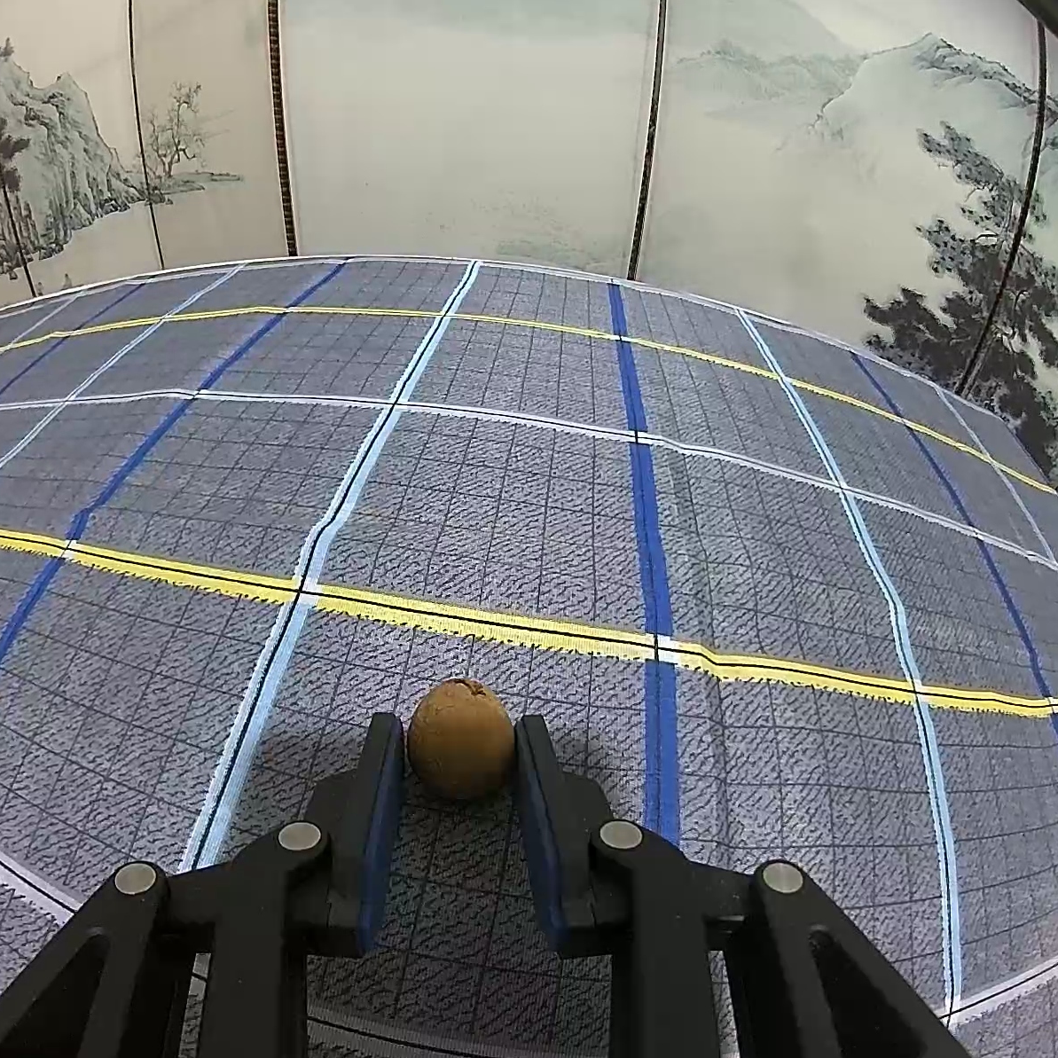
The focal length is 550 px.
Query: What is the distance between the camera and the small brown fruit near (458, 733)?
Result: About 4.3 inches.
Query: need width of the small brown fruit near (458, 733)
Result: About 0.9 inches.
